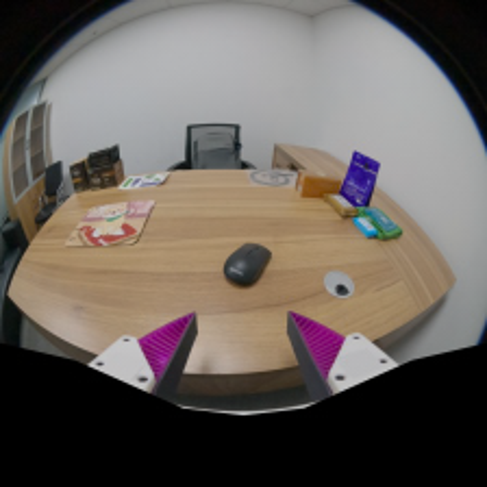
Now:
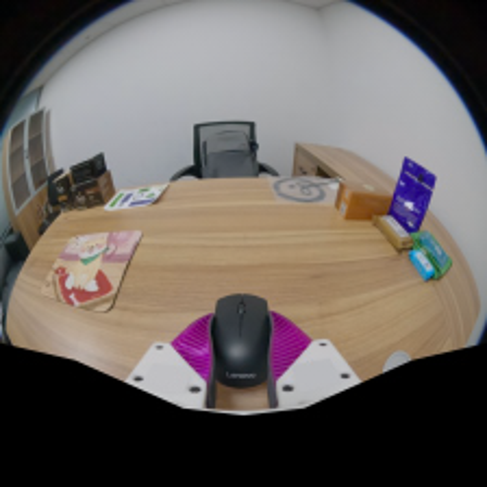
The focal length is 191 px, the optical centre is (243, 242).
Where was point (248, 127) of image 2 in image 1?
[234, 129]
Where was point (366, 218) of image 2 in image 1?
[318, 196]
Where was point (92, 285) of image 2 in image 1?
[119, 231]
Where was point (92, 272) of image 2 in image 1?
[117, 225]
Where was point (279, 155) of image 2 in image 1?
[260, 154]
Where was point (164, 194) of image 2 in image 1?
[168, 178]
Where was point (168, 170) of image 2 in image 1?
[162, 165]
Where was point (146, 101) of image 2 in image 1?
[144, 101]
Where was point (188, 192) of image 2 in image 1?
[186, 177]
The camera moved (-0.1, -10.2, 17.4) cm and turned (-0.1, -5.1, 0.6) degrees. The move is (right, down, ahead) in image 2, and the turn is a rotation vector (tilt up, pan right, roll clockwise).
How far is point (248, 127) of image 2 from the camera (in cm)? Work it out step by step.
In image 1: (234, 129)
Lens distortion: too large to triangulate
Depth by eye ≈ 111.4 cm
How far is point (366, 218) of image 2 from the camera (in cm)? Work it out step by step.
In image 1: (318, 196)
Lens distortion: too large to triangulate
Depth by eye ≈ 41.3 cm
